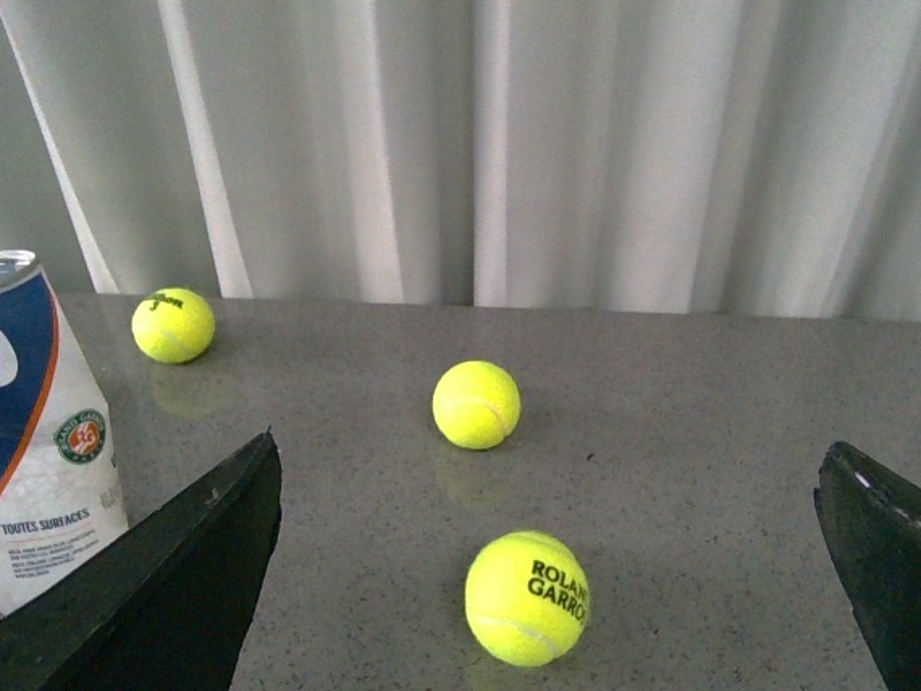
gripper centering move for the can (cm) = left 23.0, down 16.8
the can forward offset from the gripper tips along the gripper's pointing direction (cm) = 15.5
